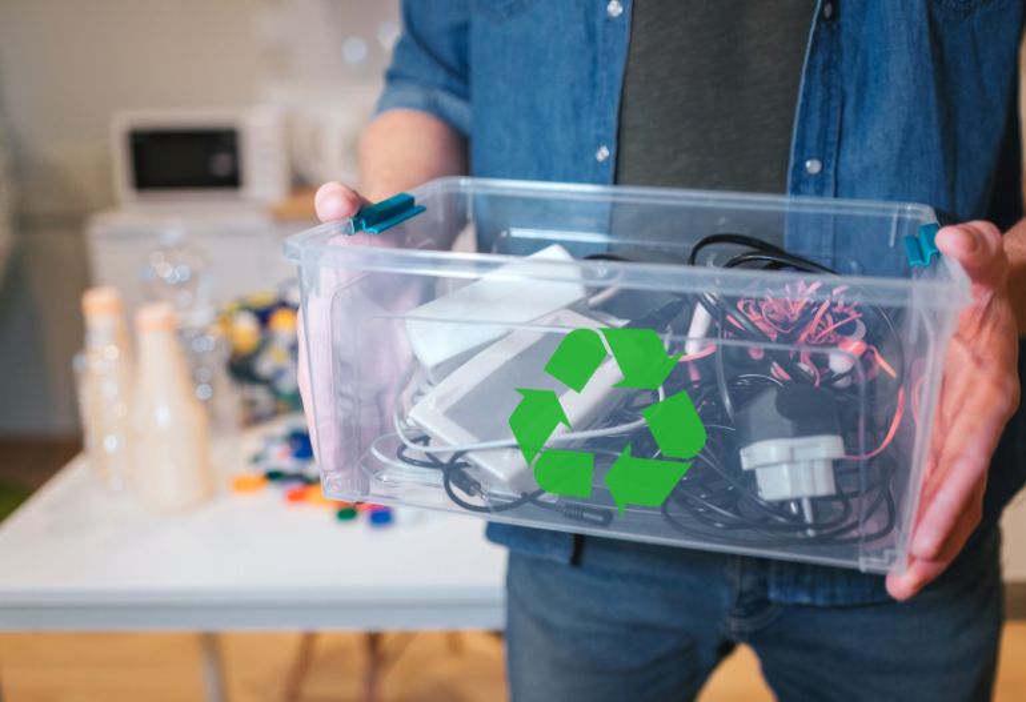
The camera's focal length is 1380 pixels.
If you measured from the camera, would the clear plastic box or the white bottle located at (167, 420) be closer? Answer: The clear plastic box.
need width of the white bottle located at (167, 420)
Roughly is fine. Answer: 7 cm.
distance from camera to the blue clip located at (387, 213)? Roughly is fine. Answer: 85 cm.
